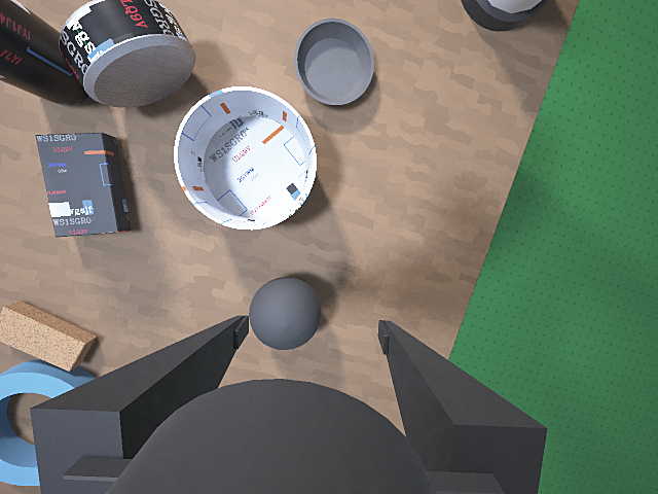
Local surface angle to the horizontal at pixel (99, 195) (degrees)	0°
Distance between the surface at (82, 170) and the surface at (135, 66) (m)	0.10 m
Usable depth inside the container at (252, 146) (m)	0.06 m
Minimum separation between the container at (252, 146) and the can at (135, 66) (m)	0.04 m
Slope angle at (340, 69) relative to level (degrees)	0°
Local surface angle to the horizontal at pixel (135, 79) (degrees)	90°
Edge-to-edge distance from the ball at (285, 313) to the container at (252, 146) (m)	0.05 m
